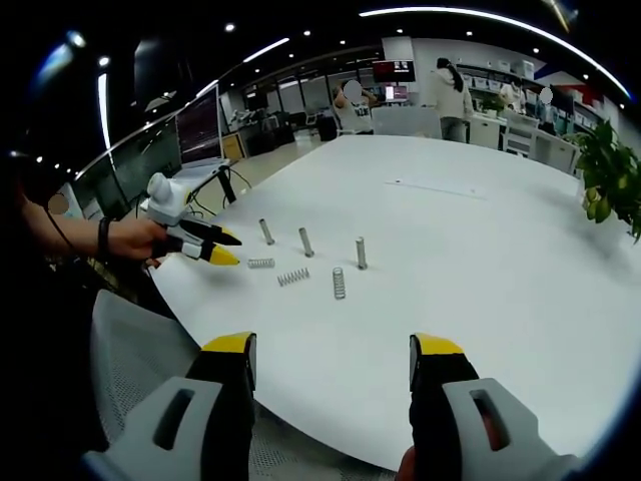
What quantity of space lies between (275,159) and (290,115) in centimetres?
189.8

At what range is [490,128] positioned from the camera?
5.756ft

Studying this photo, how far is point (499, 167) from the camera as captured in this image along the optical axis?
567mm

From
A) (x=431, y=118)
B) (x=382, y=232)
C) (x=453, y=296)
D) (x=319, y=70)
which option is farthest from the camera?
(x=319, y=70)

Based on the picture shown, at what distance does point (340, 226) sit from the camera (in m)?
0.437

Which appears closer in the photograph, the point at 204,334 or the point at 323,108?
the point at 204,334

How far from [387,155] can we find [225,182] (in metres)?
0.638

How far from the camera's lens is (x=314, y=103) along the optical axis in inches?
189.02

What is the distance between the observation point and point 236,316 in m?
0.305

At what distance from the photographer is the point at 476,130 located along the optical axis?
1.908m

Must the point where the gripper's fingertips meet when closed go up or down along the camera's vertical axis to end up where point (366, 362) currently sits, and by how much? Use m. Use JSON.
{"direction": "down", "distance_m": 0.076}

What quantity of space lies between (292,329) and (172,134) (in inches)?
247.57

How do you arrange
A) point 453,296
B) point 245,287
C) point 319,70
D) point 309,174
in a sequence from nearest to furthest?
point 453,296, point 245,287, point 309,174, point 319,70

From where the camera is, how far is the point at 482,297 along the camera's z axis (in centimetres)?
24.6

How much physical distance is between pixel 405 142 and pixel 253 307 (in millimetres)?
939

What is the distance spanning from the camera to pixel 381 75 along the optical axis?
7.986 ft

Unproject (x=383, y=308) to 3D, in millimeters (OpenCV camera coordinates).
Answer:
(75, 86, 277)

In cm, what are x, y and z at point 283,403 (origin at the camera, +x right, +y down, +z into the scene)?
(-5.3, 18.5, 19.5)

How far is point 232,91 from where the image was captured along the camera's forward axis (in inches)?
169.21

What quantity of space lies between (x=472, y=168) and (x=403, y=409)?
2.397 feet

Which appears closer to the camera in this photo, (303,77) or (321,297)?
(321,297)

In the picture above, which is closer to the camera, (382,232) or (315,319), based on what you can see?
(315,319)

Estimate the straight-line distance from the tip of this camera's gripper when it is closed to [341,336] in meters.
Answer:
0.142

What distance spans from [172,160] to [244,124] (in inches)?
85.57

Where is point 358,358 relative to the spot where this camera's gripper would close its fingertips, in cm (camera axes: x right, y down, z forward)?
(3.1, 7.3, 10.3)

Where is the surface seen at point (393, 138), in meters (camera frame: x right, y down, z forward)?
(0.329, -0.548, 0.954)

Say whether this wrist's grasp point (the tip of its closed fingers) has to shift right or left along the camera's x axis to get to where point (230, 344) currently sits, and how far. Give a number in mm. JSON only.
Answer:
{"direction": "left", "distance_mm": 51}
